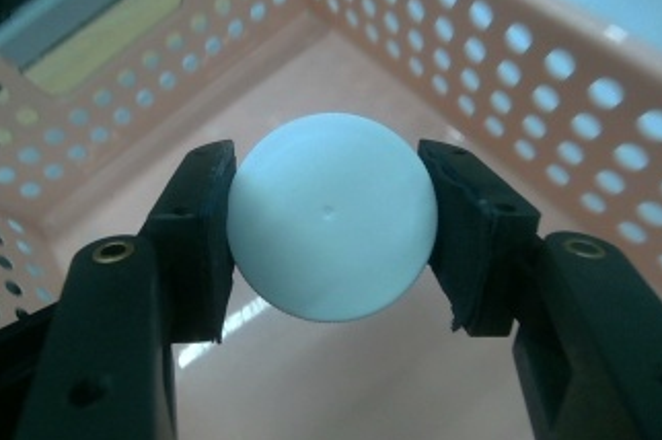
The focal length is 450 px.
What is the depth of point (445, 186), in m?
0.094
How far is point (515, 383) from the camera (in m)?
0.158
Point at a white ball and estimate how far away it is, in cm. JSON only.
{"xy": [332, 214], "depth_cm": 9.2}
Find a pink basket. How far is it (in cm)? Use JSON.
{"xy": [525, 72], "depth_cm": 14.5}
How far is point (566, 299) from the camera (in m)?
0.067
